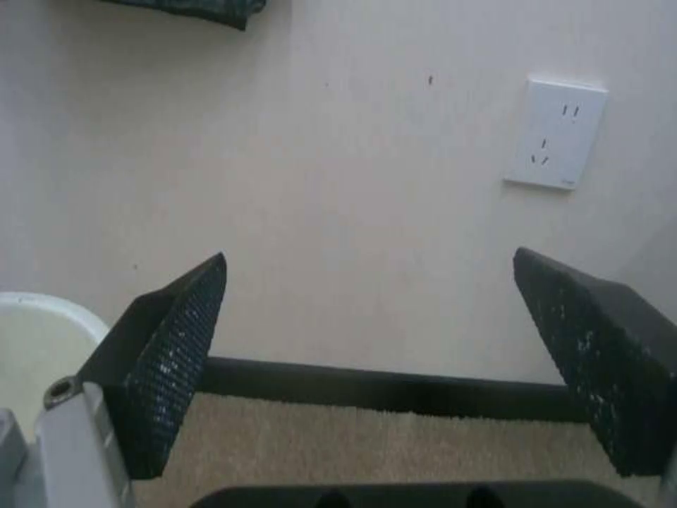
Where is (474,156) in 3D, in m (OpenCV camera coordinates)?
(0.157, -0.085, 0.400)

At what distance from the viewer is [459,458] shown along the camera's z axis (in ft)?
1.640

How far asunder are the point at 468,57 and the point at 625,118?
0.183 metres

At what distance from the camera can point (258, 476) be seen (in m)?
0.466

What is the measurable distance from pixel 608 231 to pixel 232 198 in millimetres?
473

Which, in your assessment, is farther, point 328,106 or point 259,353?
point 259,353

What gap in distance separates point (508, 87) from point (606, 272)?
9.46 inches

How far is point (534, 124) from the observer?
381 millimetres

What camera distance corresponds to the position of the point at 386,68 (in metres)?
0.369

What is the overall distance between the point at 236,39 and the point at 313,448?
1.359 ft

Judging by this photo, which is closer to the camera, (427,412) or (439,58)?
(439,58)

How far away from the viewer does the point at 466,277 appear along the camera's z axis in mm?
463

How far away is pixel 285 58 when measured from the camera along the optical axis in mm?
371

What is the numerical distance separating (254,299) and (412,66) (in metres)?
0.314

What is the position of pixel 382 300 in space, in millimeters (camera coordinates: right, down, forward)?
(59, 49, 487)

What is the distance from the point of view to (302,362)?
0.542m

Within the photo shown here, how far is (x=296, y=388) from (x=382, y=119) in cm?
33.7

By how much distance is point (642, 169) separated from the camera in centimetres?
39.3

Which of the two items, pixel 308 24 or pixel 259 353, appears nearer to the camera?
pixel 308 24

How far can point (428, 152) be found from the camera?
401 mm

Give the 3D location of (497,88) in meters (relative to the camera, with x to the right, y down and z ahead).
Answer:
(0.170, -0.135, 0.370)
